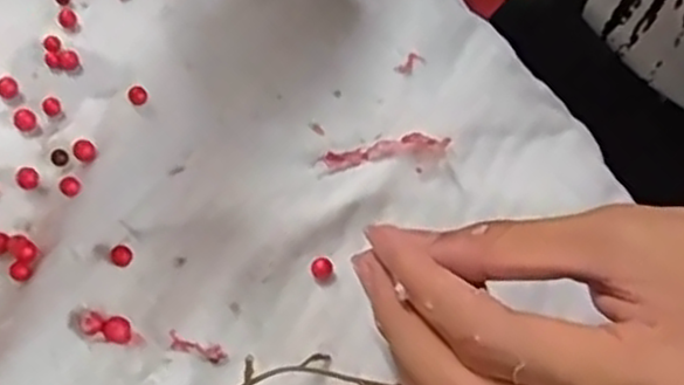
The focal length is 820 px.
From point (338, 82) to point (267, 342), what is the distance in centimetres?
11.5

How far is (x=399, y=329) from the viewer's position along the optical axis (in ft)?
0.71

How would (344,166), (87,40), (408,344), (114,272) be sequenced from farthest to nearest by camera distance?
(87,40)
(344,166)
(114,272)
(408,344)

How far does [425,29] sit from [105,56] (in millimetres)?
127

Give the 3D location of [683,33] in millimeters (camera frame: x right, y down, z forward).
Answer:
(135, -62, 338)

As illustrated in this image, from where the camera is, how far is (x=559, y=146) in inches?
12.18

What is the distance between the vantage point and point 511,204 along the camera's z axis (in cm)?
29.4

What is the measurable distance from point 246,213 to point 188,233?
0.068 feet

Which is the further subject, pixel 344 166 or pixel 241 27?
pixel 241 27

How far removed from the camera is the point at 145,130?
302mm

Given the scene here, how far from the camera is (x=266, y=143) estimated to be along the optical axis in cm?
30.6

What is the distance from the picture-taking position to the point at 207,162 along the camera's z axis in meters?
0.30

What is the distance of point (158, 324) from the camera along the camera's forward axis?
25.5 cm

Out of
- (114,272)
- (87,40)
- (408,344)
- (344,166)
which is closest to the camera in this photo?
(408,344)

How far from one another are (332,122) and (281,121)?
0.063ft

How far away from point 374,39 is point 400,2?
0.03 meters

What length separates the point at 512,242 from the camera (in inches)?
8.85

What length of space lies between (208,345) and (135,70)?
12.3cm

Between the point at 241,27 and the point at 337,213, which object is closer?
the point at 337,213

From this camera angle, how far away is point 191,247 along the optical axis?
0.28 meters

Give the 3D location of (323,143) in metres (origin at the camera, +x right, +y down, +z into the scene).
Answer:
(-0.007, -0.017, 0.307)

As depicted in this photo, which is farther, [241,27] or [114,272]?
[241,27]

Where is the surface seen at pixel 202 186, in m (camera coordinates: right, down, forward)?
(-0.050, -0.002, 0.293)
